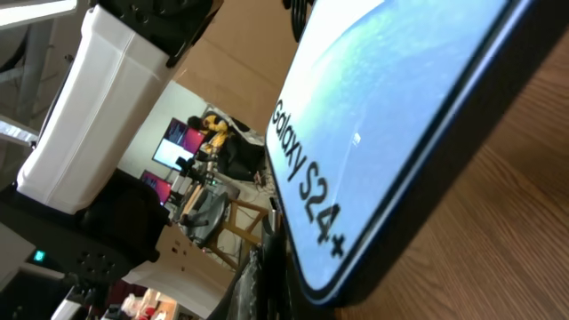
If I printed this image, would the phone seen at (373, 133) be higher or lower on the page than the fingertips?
higher
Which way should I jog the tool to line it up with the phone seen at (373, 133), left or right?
right
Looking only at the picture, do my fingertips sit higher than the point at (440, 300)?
yes
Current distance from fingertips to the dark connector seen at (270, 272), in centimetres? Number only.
1.6
